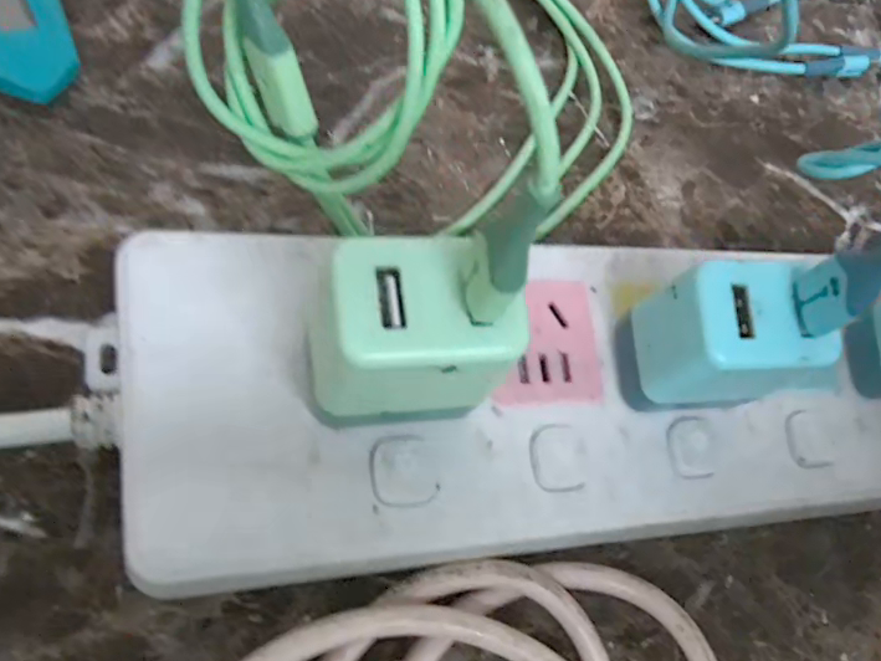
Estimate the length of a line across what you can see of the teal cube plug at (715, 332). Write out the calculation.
True size ≈ 4.1 cm
Opposite edges: (633, 345), (799, 320)
Apparent size = √((799 − 633)² + (345 − 320)²) = 168 px
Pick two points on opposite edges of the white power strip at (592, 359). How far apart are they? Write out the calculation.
True size ≈ 7.9 cm
Opposite edges: (589, 246), (598, 541)
Apparent size = √((598 − 589)² + (541 − 246)²) = 295 px
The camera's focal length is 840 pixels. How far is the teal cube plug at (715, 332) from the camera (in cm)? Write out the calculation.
Distance from the camera = focal length × true size ÷ apparent size = 840 × 4.1 ÷ 168 = 20.5 cm
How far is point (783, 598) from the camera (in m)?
0.268
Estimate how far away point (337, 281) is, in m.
0.160
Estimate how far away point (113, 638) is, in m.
0.195
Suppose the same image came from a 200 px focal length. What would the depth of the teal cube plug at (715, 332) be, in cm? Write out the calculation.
Distance from the camera = focal length × true size ÷ apparent size = 200 × 4.1 ÷ 168 = 4.9 cm
